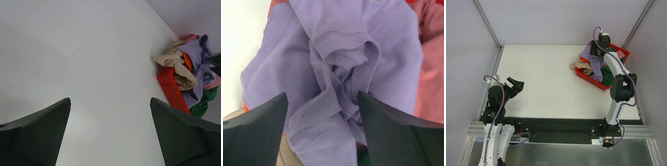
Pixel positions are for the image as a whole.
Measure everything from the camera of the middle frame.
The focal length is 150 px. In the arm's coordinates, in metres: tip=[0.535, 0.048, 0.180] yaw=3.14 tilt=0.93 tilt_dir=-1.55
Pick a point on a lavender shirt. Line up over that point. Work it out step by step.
Lavender shirt: at (335, 30)
Where the gripper would land: (322, 94)
Error right in the picture ≈ 0.013 m
Error up in the picture ≈ 0.065 m
Picture right, in the arm's axes = (cos(yaw), sin(yaw)) = (cos(3.14), sin(3.14)) = (-1.000, 0.002)
Picture up, in the arm's axes = (-sin(yaw), cos(yaw)) = (-0.002, -1.000)
Move = error right × picture right + error up × picture up = 0.013 × (-1.000, 0.002) + 0.065 × (-0.002, -1.000) = (-0.013, -0.065) m
Target = tip + move = (0.535, 0.048) + (-0.013, -0.065) = (0.522, -0.017) m
Length of the move = √((-0.013)² + (-0.065)²) = 0.066 m
Lined up already (within 0.02 m)? 0.066 ≥ 0.02, so no
